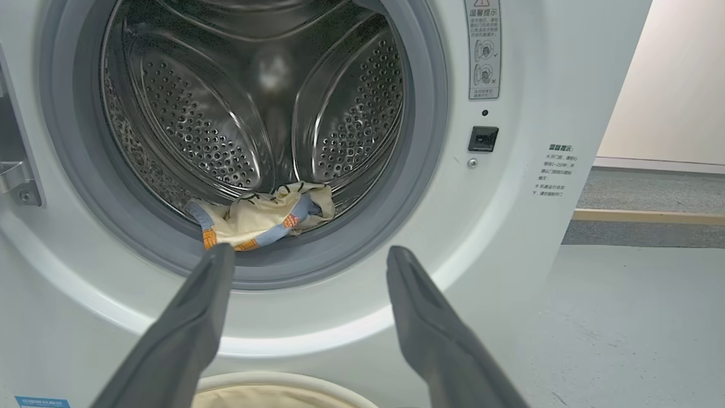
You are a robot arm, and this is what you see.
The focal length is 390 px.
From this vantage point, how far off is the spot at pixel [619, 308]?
Estimated at 98.5 cm.
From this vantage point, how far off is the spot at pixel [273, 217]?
Estimated at 41.3 cm.
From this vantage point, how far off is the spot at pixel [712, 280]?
Estimated at 113.6 cm.
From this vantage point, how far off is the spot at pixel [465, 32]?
Estimated at 31.3 cm.
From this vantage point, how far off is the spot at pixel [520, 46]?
Estimated at 31.8 cm.
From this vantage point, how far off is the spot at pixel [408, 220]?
Estimated at 38.6 cm.
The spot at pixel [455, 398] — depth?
Around 7.0 cm.
